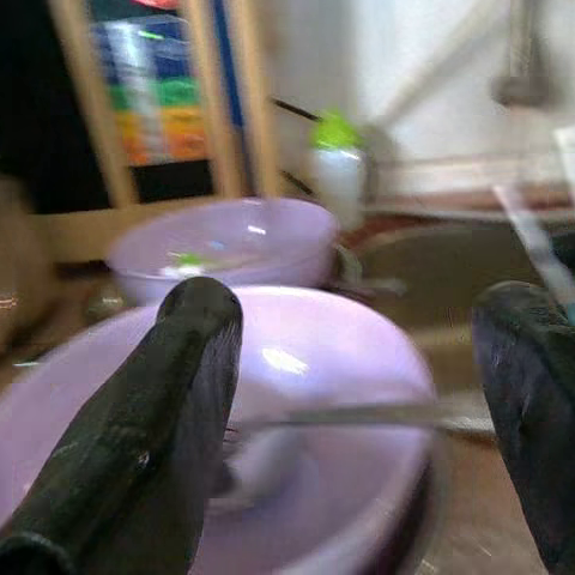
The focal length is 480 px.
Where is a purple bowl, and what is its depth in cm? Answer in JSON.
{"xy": [268, 242], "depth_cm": 35.7}
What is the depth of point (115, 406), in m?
0.062
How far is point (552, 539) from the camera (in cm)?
7.0
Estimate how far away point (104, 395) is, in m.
0.065
